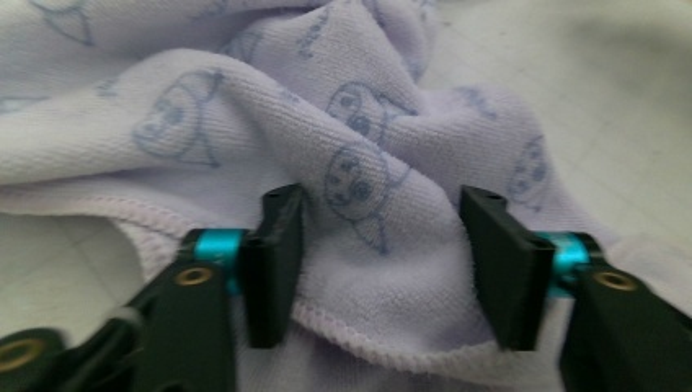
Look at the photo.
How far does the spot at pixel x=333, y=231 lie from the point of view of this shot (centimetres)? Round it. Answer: Around 10 centimetres.
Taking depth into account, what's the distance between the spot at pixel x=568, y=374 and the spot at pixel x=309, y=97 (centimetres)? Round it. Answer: I'd say 10 centimetres.
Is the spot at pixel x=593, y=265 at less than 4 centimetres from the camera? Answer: no
